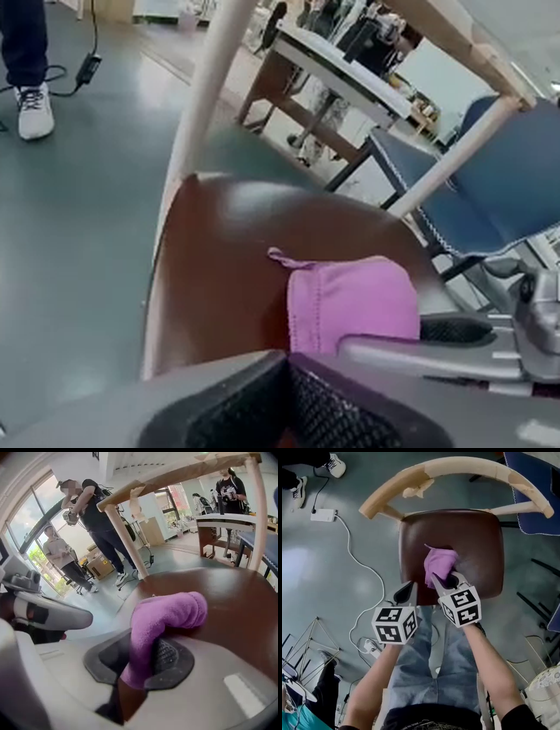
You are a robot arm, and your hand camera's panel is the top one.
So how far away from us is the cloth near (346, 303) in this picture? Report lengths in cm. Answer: 15.8 centimetres.
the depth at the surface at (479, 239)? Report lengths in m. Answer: 0.522 metres.
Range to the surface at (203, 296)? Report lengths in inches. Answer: 7.1 inches.
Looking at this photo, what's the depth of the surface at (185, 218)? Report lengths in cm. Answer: 21.8 centimetres.
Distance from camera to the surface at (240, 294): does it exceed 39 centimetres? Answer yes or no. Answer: No.
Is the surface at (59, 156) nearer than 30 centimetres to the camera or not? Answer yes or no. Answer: No.
